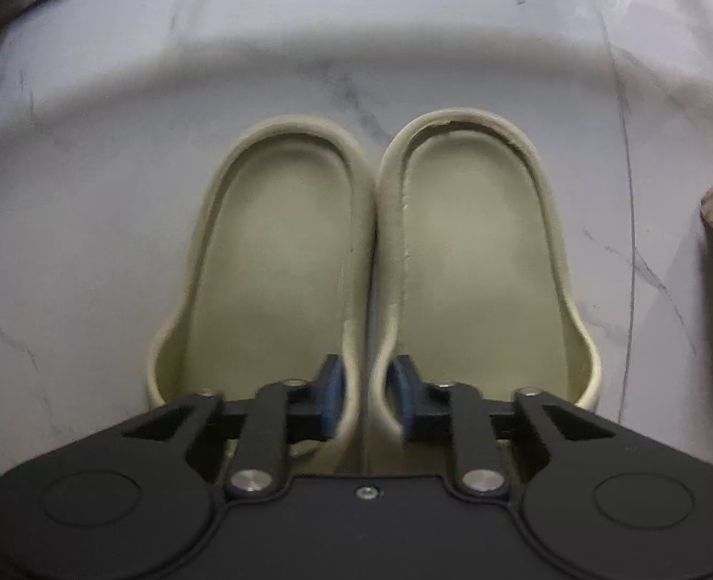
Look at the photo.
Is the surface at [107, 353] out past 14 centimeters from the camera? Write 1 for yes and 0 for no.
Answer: 1
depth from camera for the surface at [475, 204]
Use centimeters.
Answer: Approximately 15.2 centimeters
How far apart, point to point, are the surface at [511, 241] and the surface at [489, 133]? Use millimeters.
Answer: Approximately 49 millimeters
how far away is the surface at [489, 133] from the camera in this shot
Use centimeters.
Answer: Approximately 15.4 centimeters
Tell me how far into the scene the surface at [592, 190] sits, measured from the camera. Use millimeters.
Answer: Approximately 184 millimeters
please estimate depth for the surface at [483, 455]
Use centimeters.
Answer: Approximately 6.4 centimeters
